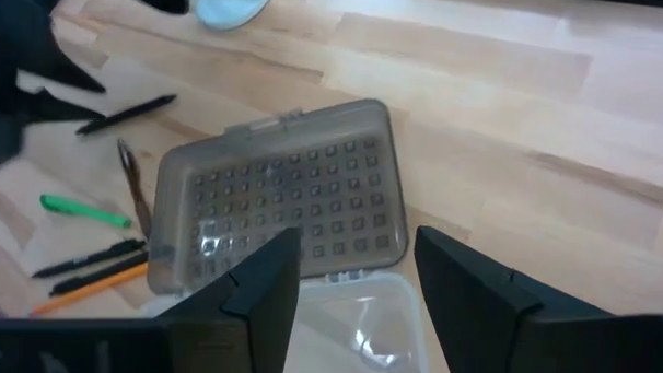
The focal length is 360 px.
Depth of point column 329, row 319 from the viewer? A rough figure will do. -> Around 0.26 m.
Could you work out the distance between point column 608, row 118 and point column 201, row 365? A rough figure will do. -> Best guess: 0.31 m.
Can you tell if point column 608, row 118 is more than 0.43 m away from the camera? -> Nope.
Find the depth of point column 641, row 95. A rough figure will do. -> Close to 0.25 m.
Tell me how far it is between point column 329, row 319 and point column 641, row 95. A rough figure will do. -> 0.27 m or so.
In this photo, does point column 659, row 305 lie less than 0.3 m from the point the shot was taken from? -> Yep.
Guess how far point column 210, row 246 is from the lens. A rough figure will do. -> Close to 0.32 m.
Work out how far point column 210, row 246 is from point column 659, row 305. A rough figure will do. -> approx 0.32 m
